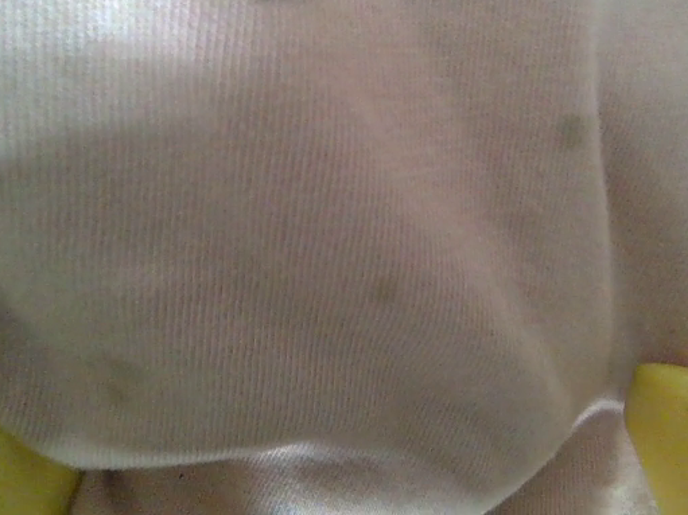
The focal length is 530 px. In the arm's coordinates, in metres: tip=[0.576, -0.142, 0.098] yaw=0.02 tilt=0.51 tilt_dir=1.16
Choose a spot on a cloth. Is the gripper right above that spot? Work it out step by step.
Cloth: pixel (337, 324)
Going straight down, the gripper lands at: (367, 393)
Offset right in the picture ≈ -0.008 m
Offset up in the picture ≈ 0.015 m
Picture right, in the arm's axes = (cos(yaw), sin(yaw)) = (cos(0.02), sin(0.02)) = (1.000, 0.020)
Picture up, in the arm's axes = (-sin(yaw), cos(yaw)) = (-0.020, 1.000)
Move = offset right × picture right + offset up × picture up = -0.008 × (1.000, 0.020) + 0.015 × (-0.020, 1.000) = (-0.008, 0.015) m
New position = tip + move = (0.576, -0.142) + (-0.008, 0.015) = (0.568, -0.127) m
Distance to move = √((-0.008)² + 0.015²) = 0.017 m
Lined up (within 0.02 m)? 0.017 < 0.02, so yes
